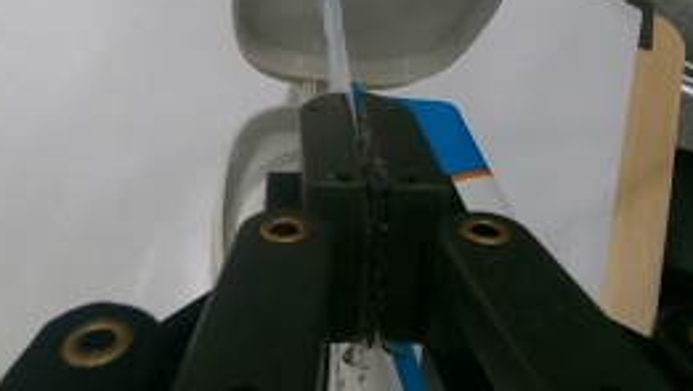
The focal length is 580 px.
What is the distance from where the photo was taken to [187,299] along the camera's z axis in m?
0.259

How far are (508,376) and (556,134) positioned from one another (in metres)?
0.304

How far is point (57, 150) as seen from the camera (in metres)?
0.270

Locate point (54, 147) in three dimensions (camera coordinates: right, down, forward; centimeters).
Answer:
(-14.2, -2.3, 27.0)

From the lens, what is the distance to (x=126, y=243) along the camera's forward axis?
0.859 ft

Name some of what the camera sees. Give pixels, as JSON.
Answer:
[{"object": "label", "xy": [327, 3]}]

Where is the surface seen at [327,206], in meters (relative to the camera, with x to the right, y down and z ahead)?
(-0.003, 0.001, 0.086)

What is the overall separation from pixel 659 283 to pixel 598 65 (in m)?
0.138

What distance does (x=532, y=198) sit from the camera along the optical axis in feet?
1.050

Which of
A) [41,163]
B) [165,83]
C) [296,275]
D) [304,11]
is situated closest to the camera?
[296,275]

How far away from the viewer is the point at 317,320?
63 mm

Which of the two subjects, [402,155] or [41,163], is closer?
[402,155]

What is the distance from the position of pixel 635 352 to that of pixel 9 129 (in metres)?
0.288

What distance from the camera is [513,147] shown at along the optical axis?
0.330 meters

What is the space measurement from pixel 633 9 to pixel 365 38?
300 mm

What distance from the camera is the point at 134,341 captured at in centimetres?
6.1

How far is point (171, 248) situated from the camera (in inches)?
10.45

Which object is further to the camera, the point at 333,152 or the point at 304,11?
the point at 304,11
